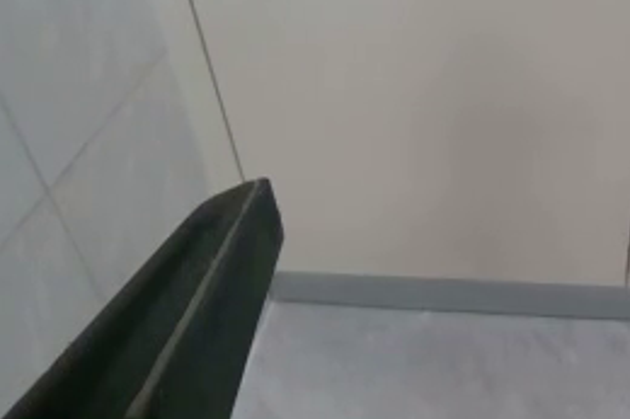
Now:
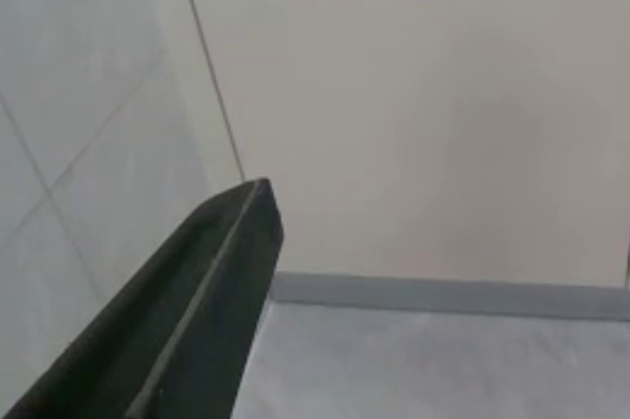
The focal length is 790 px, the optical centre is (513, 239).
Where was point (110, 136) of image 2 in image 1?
[109, 136]
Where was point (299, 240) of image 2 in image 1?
[298, 240]
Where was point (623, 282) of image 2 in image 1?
[623, 281]
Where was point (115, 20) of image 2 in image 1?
[114, 20]
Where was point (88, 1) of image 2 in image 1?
[87, 0]
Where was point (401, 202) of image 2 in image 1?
[400, 201]
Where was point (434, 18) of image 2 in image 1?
[434, 17]
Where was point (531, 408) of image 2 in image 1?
[531, 407]
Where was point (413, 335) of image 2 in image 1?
[413, 334]
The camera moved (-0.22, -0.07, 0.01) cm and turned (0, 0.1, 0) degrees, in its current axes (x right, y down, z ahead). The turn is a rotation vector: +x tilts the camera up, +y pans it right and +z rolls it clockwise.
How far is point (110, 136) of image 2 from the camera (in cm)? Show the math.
Match in image 1: (109, 136)
Lens distortion: small
With the camera's turn undone = (109, 136) rotated by (0, -0.1, 0) degrees = (107, 136)
Parallax in x = 107 - 110 = -3 px, too small to triangulate
Depth ~ 63.6 cm
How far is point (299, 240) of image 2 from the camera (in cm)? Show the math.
Match in image 1: (298, 240)
Lens distortion: small
With the camera's turn undone = (298, 240) rotated by (0, -0.1, 0) degrees = (297, 240)
Parallax in x = 297 - 299 = -2 px, too small to triangulate
Depth ~ 89.6 cm
